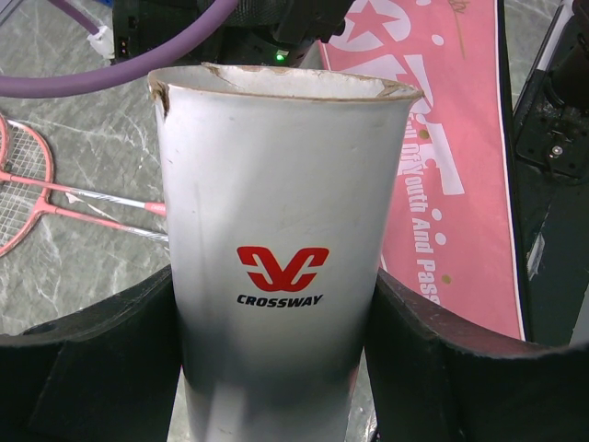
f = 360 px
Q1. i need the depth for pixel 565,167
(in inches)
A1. ~14.2 inches

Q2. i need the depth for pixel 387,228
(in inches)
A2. ~13.3 inches

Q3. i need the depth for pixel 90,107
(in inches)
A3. ~18.5 inches

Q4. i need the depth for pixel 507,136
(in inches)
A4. ~14.7 inches

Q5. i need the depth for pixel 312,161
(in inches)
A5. ~2.9 inches

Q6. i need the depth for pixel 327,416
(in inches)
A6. ~4.4 inches

